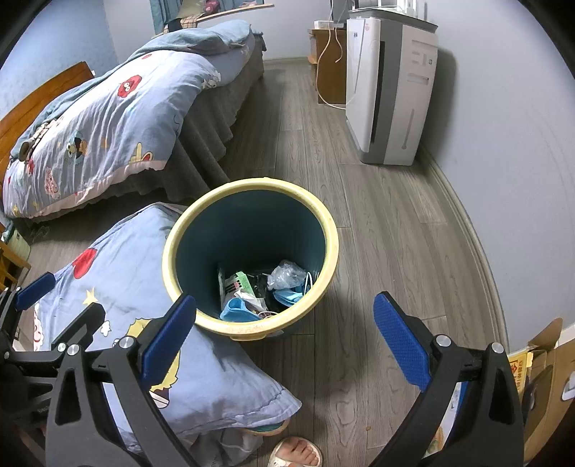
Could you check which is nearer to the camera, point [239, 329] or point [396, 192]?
Point [239, 329]
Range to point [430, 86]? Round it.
0.48 m
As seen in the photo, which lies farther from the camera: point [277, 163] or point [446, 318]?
Point [277, 163]
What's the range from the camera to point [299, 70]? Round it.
1.79 m
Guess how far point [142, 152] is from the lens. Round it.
0.34 m
